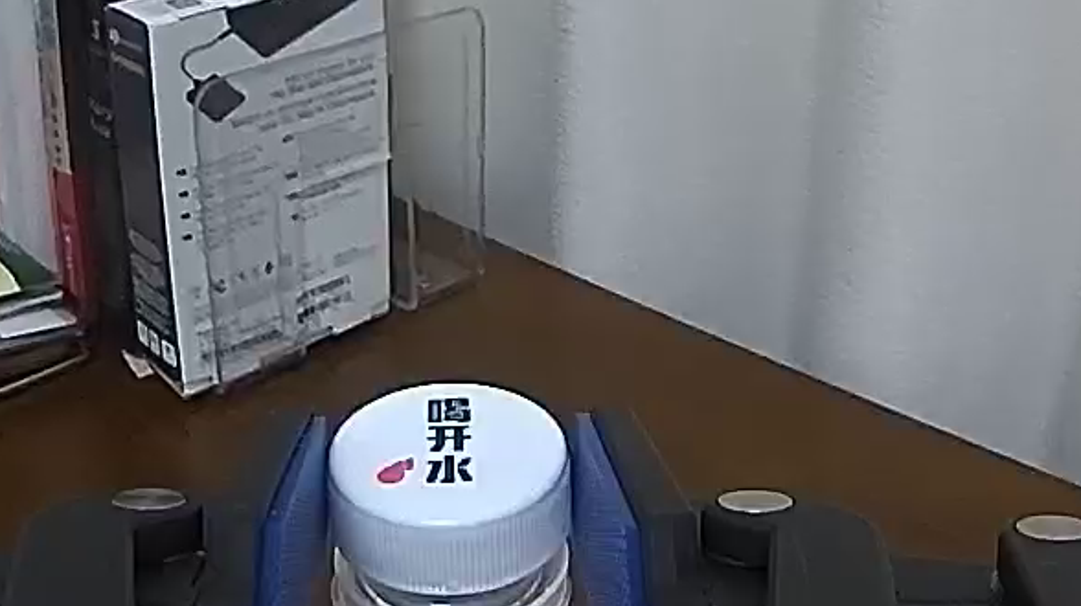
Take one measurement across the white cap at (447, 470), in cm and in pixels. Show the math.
Physical size ≈ 2.2 cm
Endpoints: (447, 384), (447, 597)
Apparent size = 597 - 384 = 213 px
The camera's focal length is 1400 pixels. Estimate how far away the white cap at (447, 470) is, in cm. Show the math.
Depth = focal length · physical size / apparent size = 1400 · 2.2 / 213 = 14.5 cm
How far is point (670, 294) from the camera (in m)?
0.602
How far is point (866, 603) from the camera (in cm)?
8.2
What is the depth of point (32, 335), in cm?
52.1
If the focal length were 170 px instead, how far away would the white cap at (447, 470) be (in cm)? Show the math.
Depth = focal length · physical size / apparent size = 170 · 2.2 / 213 = 1.8 cm
